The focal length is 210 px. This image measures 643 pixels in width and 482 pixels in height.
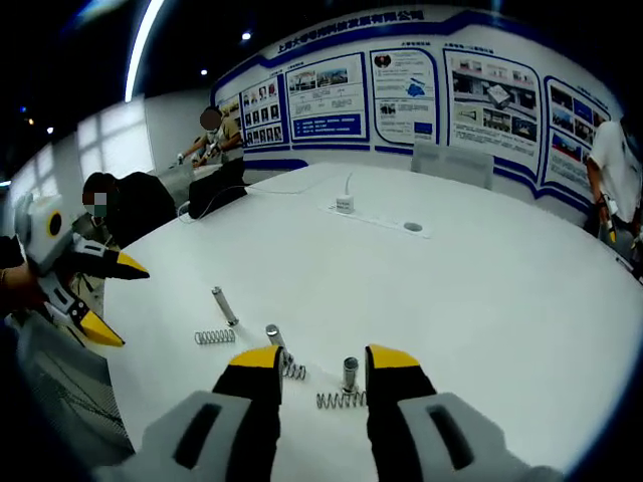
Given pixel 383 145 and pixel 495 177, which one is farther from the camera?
pixel 383 145

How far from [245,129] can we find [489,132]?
11.975ft

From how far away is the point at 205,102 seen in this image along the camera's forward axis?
10.746 feet

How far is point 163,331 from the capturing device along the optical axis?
0.221 metres

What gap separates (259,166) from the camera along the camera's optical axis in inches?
135.88

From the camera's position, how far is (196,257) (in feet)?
1.269

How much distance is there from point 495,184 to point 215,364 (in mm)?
2249

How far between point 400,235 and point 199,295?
1.254 ft

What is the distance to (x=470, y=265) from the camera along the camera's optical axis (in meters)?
0.303

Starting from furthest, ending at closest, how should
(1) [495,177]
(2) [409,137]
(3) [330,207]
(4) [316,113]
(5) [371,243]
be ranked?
(4) [316,113] → (2) [409,137] → (1) [495,177] → (3) [330,207] → (5) [371,243]

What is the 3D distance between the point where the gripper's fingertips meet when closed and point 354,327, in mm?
115

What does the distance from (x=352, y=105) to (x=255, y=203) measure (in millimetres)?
2010

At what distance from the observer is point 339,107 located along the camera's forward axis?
204.2cm

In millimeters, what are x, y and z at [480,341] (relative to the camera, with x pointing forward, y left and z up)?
(183, -185, -112)

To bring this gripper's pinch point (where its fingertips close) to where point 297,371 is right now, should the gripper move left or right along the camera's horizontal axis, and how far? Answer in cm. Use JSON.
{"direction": "left", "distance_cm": 3.2}

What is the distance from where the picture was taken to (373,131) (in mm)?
1975

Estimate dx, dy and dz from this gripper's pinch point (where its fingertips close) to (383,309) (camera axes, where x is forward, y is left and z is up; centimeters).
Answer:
(12.5, -6.9, -1.6)

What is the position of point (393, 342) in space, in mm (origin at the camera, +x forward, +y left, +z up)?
(208, -75, -105)

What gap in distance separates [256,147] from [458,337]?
3.815 m

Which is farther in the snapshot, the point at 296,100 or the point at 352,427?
the point at 296,100

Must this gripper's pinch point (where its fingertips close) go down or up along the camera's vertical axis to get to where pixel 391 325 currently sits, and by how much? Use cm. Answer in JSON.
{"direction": "down", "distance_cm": 3.0}

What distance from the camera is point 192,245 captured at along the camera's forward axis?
1.419ft

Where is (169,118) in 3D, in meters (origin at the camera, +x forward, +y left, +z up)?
(2.801, 3.182, 2.640)

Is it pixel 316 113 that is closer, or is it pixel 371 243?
pixel 371 243

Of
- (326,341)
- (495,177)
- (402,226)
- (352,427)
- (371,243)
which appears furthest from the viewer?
(495,177)

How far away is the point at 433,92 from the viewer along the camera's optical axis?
4.471 ft
